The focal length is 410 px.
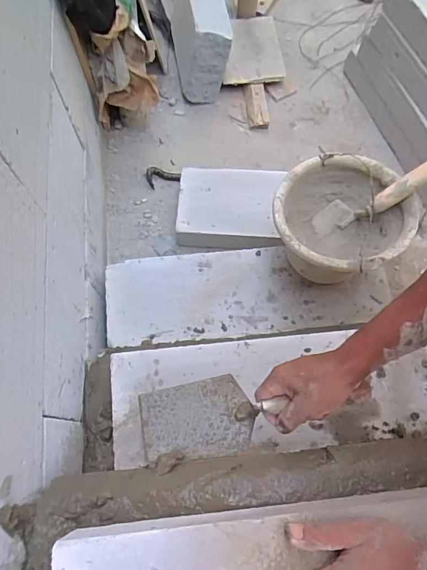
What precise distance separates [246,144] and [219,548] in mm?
1149

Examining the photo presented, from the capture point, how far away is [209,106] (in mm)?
1355

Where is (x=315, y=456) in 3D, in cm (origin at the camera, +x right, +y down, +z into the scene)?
(13.1, 22.1, 50.0)

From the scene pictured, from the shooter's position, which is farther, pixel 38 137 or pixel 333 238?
pixel 333 238

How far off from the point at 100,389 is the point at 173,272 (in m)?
0.293

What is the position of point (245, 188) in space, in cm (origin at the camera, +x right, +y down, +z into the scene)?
(8.6, -25.3, 112.9)

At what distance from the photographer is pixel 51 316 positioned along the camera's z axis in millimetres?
638

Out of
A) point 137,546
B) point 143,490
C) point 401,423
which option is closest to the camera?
point 137,546

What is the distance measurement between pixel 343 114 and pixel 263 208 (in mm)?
502

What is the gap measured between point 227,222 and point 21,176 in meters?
0.579

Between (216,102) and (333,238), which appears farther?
(216,102)

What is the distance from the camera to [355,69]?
1.320 meters

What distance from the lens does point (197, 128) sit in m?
1.319

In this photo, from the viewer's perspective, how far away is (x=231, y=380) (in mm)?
559

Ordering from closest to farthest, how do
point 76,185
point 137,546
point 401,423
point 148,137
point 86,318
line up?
point 137,546 → point 401,423 → point 86,318 → point 76,185 → point 148,137

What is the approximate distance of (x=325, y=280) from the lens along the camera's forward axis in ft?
3.026

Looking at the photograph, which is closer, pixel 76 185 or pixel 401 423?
pixel 401 423

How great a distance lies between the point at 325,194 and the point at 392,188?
134 mm

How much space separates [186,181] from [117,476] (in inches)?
32.54

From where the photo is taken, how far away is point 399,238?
2.497ft

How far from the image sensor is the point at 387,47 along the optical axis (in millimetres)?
1171

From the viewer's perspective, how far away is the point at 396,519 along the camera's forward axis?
387mm

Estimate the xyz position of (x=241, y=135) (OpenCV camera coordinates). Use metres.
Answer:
(0.087, -0.453, 1.314)
